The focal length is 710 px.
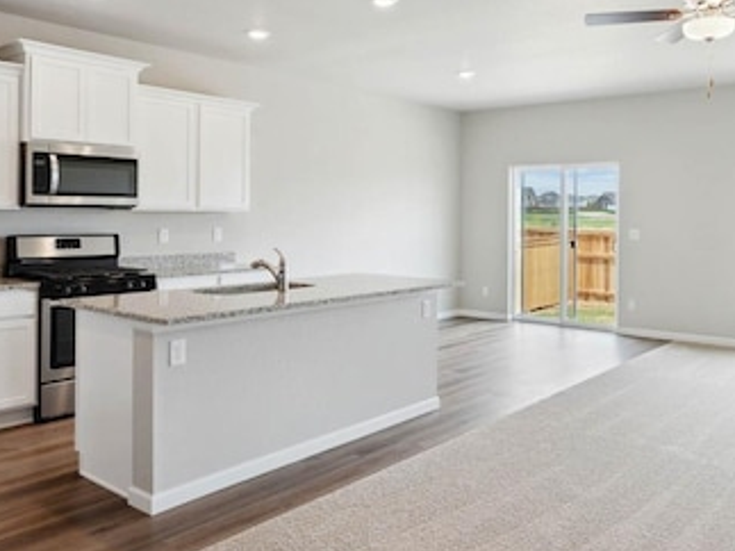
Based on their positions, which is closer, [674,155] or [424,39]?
[424,39]

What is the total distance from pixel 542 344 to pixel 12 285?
4692mm

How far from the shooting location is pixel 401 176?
8.25m

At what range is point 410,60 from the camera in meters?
6.07

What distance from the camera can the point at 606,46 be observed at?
5288 mm

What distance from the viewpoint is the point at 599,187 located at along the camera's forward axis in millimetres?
7907

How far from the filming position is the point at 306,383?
4041 mm

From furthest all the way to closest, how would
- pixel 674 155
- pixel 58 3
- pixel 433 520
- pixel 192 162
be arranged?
pixel 674 155, pixel 192 162, pixel 58 3, pixel 433 520

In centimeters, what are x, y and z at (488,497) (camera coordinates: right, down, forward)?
(59, 104, 339)

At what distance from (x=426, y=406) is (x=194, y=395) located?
1783 mm

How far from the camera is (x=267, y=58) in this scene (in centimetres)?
627

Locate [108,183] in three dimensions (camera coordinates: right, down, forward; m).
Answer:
(-1.80, -0.67, 5.25)

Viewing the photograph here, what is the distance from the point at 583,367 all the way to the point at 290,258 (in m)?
2.99

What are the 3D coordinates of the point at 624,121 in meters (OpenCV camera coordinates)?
(2.88, -1.72, 7.51)

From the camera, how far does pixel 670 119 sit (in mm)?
7132

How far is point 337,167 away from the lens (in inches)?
295

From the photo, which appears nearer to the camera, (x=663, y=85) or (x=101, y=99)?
(x=101, y=99)

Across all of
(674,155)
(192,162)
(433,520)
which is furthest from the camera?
(674,155)

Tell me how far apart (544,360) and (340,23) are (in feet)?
11.2

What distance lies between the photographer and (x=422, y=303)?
15.5 ft

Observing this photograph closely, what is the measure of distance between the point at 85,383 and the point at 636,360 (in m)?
4.51

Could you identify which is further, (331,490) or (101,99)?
(101,99)

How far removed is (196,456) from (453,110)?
633 centimetres
